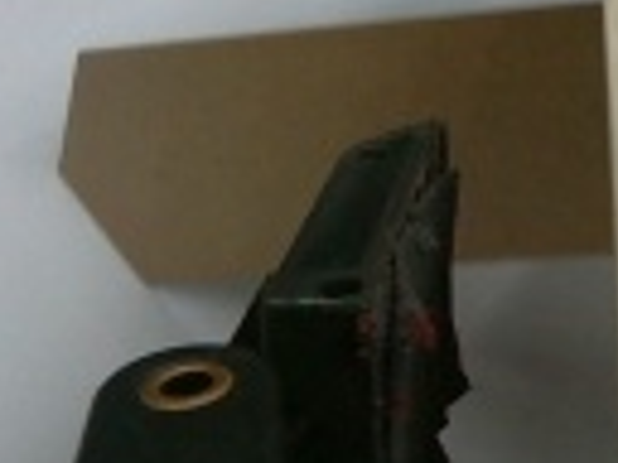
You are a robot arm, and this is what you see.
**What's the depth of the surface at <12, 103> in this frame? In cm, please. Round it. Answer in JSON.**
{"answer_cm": 33}

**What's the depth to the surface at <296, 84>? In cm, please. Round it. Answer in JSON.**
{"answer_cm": 25}

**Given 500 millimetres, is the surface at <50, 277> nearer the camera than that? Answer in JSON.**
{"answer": true}

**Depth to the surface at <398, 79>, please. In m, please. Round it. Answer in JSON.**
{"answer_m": 0.24}

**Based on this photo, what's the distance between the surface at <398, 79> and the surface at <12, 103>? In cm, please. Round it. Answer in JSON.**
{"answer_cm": 14}

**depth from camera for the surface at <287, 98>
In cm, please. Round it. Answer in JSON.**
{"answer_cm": 25}

